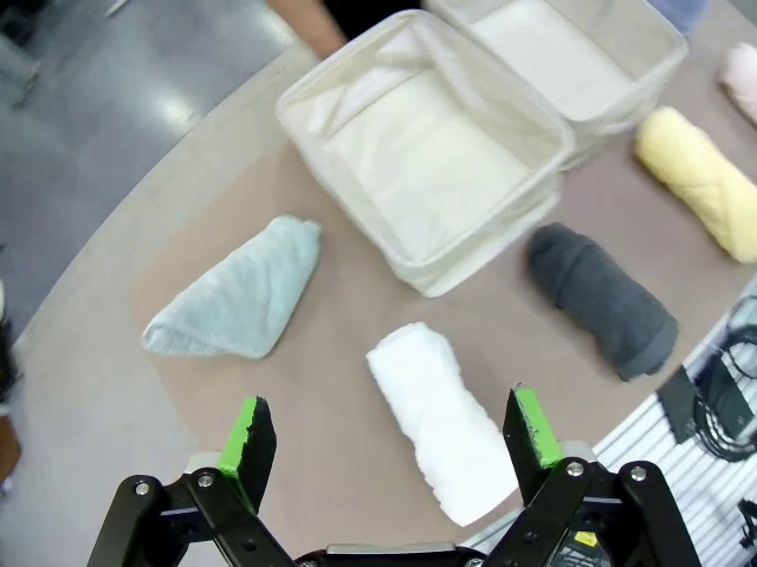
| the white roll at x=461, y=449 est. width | 3 in. |
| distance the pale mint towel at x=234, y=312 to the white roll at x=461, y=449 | 11 in. |
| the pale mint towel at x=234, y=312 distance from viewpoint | 18 in. |
